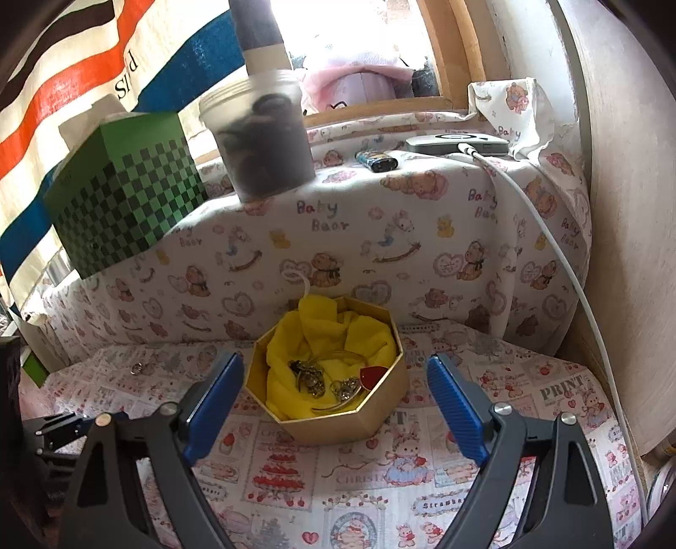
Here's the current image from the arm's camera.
1. am i right that the surface at [446, 192] is further from camera than the gold octagonal box located at [338, 427]
a. Yes
b. No
a
2. Could you estimate how far the plastic tub located at [262, 144] is from the camera?
a. 8.8cm
b. 17.8cm
b
3. So how far away from us is the green checkered box located at [127, 199] in this picture?
a. 27.3cm
b. 16.0cm
b
4. Which one is closer to the lens, the surface at [383, 433] or the padded bear-print ledge located at [380, 237], in this image?
a. the surface at [383, 433]
b. the padded bear-print ledge located at [380, 237]
a
5. Please tell me the depth of the surface at [345, 499] as seen from the camera.
a. 12.0cm
b. 5.7cm
a
